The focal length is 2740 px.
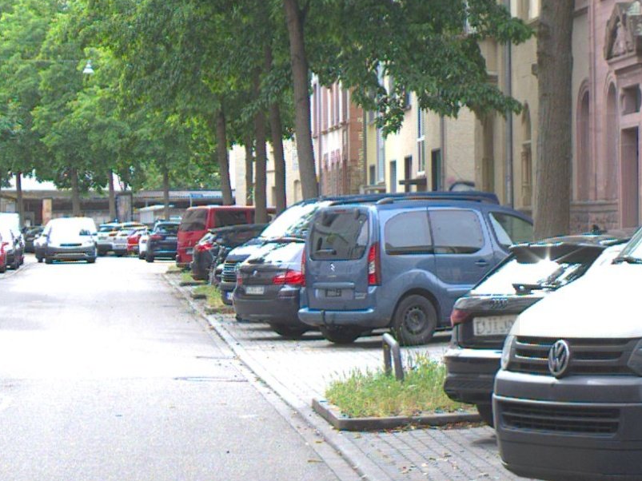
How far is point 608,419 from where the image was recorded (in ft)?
41.5

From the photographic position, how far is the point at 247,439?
64.5 ft

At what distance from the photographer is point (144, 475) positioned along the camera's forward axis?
1682 centimetres

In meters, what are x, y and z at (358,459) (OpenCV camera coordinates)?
(0.25, 1.45, 18.37)

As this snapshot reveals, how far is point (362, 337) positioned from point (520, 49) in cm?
2306

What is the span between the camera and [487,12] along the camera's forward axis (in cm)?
4906

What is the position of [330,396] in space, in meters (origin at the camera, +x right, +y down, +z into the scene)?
(0.09, 1.44, 25.48)

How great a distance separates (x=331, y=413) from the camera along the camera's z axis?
73.6 feet

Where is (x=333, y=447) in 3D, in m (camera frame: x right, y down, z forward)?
(0.09, 1.45, 19.25)

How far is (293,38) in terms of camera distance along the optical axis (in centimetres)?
5818

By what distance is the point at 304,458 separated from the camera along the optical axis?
18.3 m

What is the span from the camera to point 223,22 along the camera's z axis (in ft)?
203

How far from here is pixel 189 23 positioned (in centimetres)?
5758
